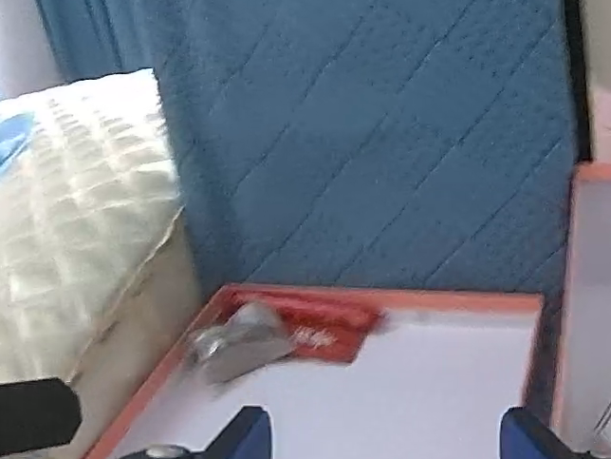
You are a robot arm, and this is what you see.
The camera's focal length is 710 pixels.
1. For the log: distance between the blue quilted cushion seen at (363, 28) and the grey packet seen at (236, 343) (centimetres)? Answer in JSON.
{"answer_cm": 27.5}
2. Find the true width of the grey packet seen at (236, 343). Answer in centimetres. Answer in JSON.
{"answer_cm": 4.8}
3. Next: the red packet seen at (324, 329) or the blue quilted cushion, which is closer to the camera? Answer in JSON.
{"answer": "blue quilted cushion"}
